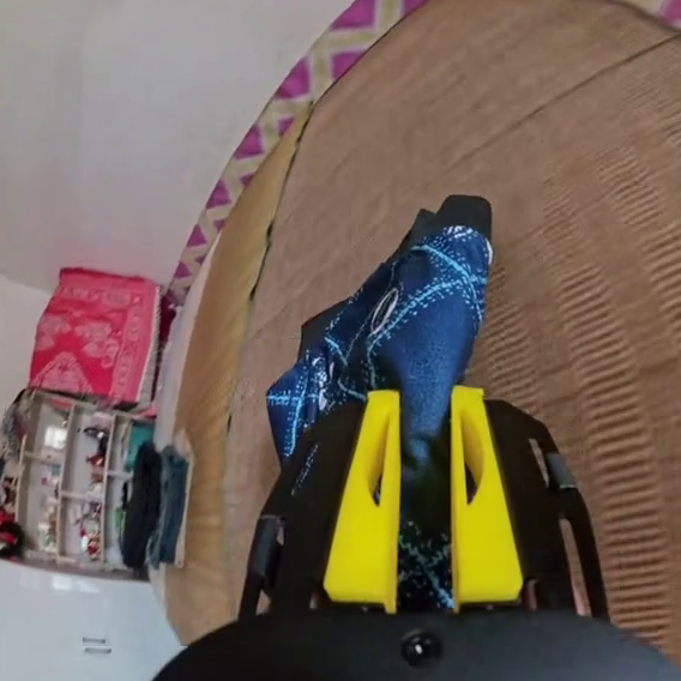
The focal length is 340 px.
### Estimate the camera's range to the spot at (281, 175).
Measured from the camera, the spot at (281, 175) is 1.4 m away.

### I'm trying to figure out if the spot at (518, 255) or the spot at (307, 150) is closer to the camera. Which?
Of the spot at (518, 255) and the spot at (307, 150), the one in front from the camera's view is the spot at (518, 255).

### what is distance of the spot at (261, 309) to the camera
Measured from the camera, the spot at (261, 309) is 1.0 m away.

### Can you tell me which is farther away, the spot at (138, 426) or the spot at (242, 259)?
Of the spot at (138, 426) and the spot at (242, 259), the camera is farther from the spot at (138, 426).

